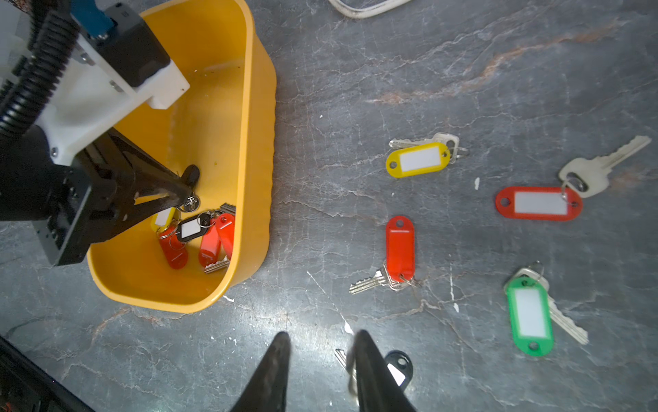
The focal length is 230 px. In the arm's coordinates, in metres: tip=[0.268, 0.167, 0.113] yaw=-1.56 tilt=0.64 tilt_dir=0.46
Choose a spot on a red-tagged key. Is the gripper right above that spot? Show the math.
Red-tagged key: at (401, 256)
Spot straight below the gripper: (362, 283)
Gap right in the picture ≈ 0.031 m
Gap up in the picture ≈ 0.022 m
Picture right, in the arm's axes = (cos(yaw), sin(yaw)) = (cos(-1.56), sin(-1.56)) = (0.011, -1.000)
Picture up, in the arm's axes = (-sin(yaw), cos(yaw)) = (1.000, 0.011)
Move = gap right × picture right + gap up × picture up = 0.031 × (0.011, -1.000) + 0.022 × (1.000, 0.011) = (0.022, -0.031) m
New position = tip + move = (0.268, 0.167) + (0.022, -0.031) = (0.290, 0.136) m
Distance to move = √(0.022² + (-0.031)²) = 0.038 m
Lined up (within 0.02 m)? 0.038 ≥ 0.02, so no
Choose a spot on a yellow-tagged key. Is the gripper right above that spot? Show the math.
Yellow-tagged key: at (421, 159)
Spot straight below the gripper: (362, 283)
Gap right in the picture ≈ 0.049 m
Gap up in the picture ≈ 0.095 m
Picture right, in the arm's axes = (cos(yaw), sin(yaw)) = (cos(-1.56), sin(-1.56)) = (0.011, -1.000)
Picture up, in the arm's axes = (-sin(yaw), cos(yaw)) = (1.000, 0.011)
Move = gap right × picture right + gap up × picture up = 0.049 × (0.011, -1.000) + 0.095 × (1.000, 0.011) = (0.096, -0.048) m
New position = tip + move = (0.268, 0.167) + (0.096, -0.048) = (0.364, 0.119) m
Distance to move = √(0.096² + (-0.048)²) = 0.107 m
Lined up (within 0.02 m)? 0.107 ≥ 0.02, so no
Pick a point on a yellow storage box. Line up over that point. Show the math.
Yellow storage box: at (213, 132)
Spot straight below the gripper: (362, 283)
Gap right in the picture ≈ -0.163 m
Gap up in the picture ≈ 0.141 m
Picture right, in the arm's axes = (cos(yaw), sin(yaw)) = (cos(-1.56), sin(-1.56)) = (0.011, -1.000)
Picture up, in the arm's axes = (-sin(yaw), cos(yaw)) = (1.000, 0.011)
Move = gap right × picture right + gap up × picture up = -0.163 × (0.011, -1.000) + 0.141 × (1.000, 0.011) = (0.139, 0.165) m
New position = tip + move = (0.268, 0.167) + (0.139, 0.165) = (0.407, 0.332) m
Distance to move = √(0.139² + 0.165²) = 0.216 m
Lined up before the move (within 0.02 m)? 0.216 ≥ 0.02, so no
